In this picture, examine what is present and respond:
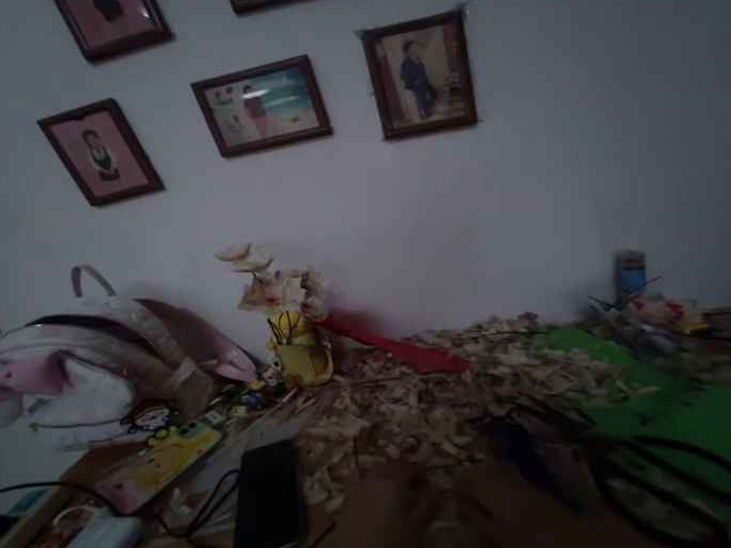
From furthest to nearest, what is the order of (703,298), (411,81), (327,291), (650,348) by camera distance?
1. (703,298)
2. (650,348)
3. (411,81)
4. (327,291)

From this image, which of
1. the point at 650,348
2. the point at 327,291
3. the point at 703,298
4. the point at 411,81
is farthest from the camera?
the point at 703,298

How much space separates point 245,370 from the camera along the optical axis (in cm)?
69.0

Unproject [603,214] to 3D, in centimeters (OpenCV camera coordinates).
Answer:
(43.1, -14.4, 62.4)

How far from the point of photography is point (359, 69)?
51.7 centimetres

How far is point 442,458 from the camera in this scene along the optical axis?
1.384 ft

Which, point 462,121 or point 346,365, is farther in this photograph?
point 346,365

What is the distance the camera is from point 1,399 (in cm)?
46.1

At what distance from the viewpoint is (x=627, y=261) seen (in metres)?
0.622

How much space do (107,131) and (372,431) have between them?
0.789 m

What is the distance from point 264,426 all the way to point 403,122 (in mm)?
693

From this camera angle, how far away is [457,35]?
49.8 cm

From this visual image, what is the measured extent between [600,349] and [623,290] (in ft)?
0.603

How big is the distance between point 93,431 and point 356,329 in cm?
46.4

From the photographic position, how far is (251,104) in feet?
1.745

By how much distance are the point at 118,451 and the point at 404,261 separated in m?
0.613

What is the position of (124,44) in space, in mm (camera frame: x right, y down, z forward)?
(-383, -483, 492)

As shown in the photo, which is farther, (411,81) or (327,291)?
(411,81)

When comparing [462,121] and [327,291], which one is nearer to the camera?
[327,291]

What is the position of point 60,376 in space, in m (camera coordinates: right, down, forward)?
(-0.407, 0.182, 0.427)

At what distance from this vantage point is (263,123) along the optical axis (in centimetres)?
54.3

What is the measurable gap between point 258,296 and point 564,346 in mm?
517

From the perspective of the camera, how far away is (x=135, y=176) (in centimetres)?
57.9
